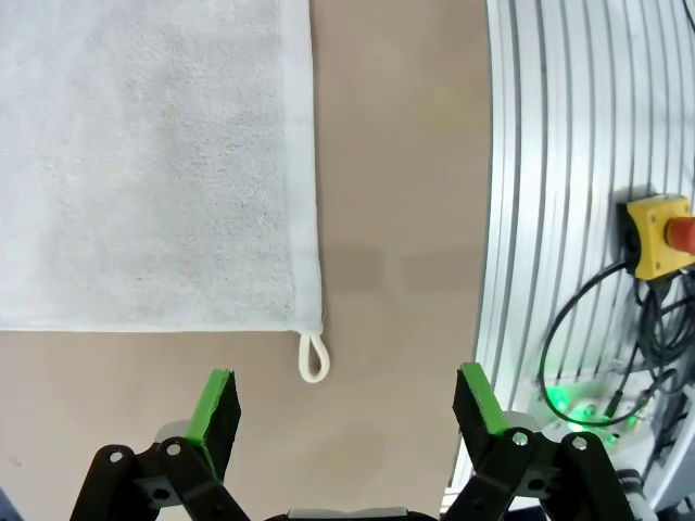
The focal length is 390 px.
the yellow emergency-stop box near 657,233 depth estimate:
30.6 centimeters
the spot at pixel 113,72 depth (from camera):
19.7 centimeters
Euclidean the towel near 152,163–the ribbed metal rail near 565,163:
36.6 centimeters
